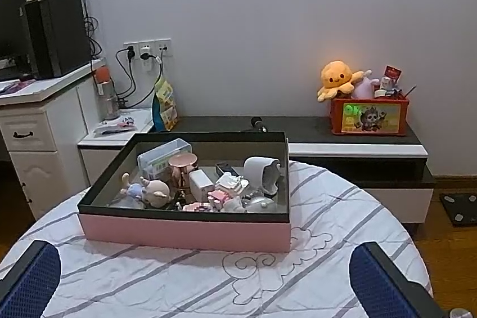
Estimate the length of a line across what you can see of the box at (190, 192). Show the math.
True size ~ 30.2 cm
Endpoints: (88, 192), (289, 192)
Size in pixels = 289 - 88 = 201 px
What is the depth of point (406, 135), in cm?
127.9
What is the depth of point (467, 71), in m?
1.279
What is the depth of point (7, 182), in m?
2.085
